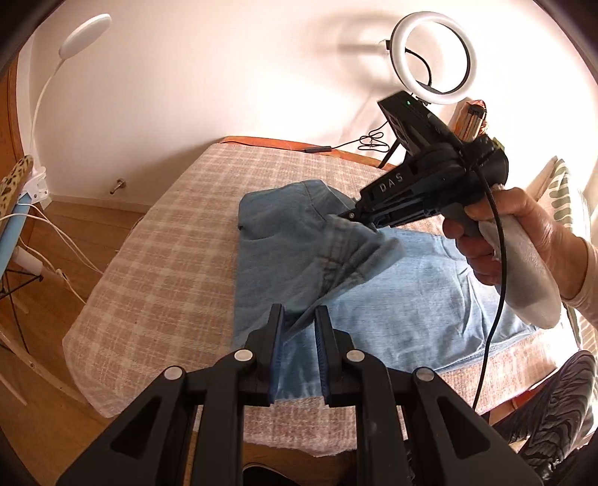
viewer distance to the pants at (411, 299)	10 inches
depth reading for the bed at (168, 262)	10 inches
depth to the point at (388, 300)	10 inches
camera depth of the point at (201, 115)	21 inches
